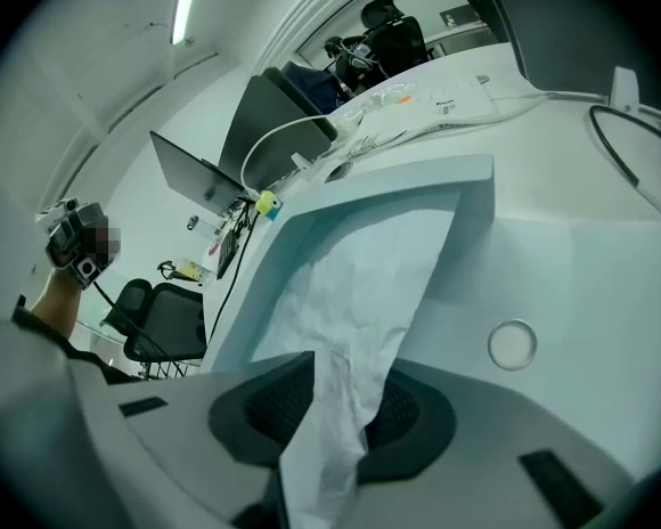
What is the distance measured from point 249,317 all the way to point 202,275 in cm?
67.8

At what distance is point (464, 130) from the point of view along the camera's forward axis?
0.15m

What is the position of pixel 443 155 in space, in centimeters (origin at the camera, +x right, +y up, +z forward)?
(12.9, 12.5, 15.7)

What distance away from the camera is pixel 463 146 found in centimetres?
14.3

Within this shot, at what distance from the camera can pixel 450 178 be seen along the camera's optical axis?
0.07m

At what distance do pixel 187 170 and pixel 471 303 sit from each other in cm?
80.5

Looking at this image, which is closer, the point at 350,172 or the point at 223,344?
the point at 223,344

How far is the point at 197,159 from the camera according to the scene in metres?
0.39

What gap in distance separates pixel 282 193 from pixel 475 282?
0.54 m

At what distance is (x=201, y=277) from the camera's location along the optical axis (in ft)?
2.18

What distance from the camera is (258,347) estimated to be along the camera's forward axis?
0.21m

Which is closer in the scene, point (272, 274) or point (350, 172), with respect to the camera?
point (272, 274)

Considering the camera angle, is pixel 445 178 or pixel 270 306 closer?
pixel 445 178

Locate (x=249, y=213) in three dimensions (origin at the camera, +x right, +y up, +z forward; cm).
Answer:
(-37.7, 23.5, 73.8)

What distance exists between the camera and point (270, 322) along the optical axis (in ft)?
0.71

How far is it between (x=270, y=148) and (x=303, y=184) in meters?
0.23

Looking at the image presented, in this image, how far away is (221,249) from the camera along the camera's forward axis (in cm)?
78.7

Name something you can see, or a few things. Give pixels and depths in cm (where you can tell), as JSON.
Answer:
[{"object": "crumpled white paper sheet", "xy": [361, 291]}, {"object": "pale shallow tray", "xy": [476, 184], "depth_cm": 6.7}]
